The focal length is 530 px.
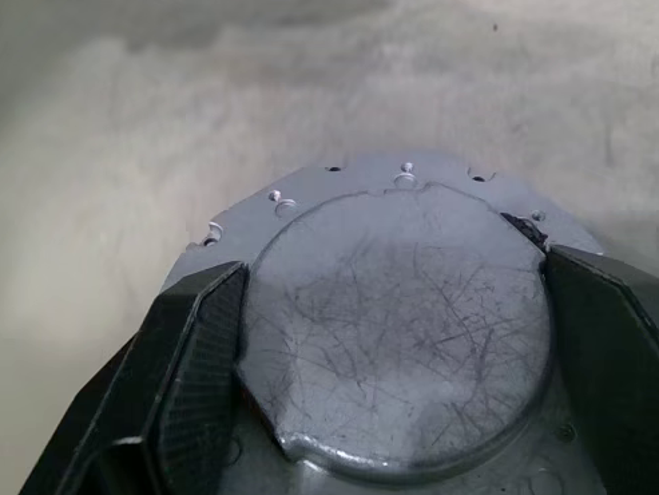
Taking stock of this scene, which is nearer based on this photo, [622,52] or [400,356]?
[400,356]

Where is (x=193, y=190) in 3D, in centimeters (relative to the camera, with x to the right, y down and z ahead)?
(-4.4, -1.8, 17.1)

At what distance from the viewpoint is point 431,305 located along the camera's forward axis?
95mm

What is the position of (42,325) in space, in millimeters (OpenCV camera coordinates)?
(-81, 22, 152)

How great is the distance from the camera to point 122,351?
0.241ft

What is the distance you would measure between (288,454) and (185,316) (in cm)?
2.7

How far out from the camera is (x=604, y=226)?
134 millimetres

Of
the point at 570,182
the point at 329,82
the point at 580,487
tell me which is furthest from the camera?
the point at 329,82

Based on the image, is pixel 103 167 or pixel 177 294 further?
pixel 103 167

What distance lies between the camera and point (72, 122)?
0.672ft

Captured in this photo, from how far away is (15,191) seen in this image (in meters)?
0.187

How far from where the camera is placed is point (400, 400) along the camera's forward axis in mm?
85

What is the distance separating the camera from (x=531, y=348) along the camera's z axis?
0.292 feet

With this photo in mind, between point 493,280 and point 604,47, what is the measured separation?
12.0 cm

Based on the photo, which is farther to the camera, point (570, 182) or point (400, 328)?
point (570, 182)

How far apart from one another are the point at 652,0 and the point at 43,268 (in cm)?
22.2

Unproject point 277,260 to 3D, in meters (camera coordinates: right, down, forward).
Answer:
(-0.010, 0.002, 0.104)

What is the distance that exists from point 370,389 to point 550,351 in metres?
0.032

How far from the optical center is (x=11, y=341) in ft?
0.492

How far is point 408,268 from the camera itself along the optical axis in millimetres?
100

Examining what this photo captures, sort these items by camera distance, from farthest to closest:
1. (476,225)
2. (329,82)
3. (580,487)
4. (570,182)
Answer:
(329,82)
(570,182)
(476,225)
(580,487)

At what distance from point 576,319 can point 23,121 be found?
8.42 inches

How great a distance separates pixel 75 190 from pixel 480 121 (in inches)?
5.38
